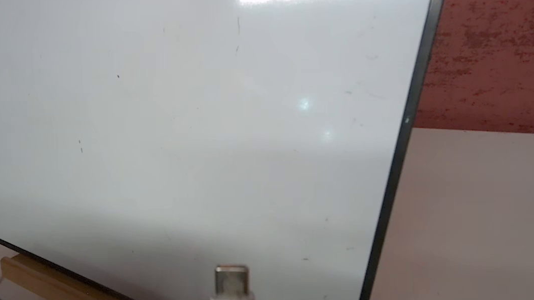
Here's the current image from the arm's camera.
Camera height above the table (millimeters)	309
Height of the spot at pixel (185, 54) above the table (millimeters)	220
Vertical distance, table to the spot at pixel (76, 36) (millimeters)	225
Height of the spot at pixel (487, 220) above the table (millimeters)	0
